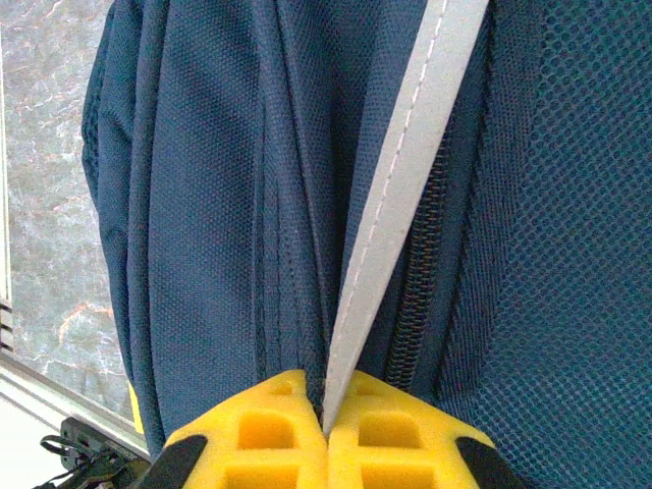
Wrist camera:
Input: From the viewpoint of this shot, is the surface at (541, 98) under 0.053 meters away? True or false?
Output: false
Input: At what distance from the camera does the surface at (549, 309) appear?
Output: The depth is 9.4 centimeters.
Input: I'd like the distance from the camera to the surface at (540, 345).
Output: 9.5 centimeters.
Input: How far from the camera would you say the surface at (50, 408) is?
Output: That's 50.5 centimeters.
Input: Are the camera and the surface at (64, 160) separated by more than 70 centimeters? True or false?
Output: false
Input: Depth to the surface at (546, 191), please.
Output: Around 8.9 centimeters.
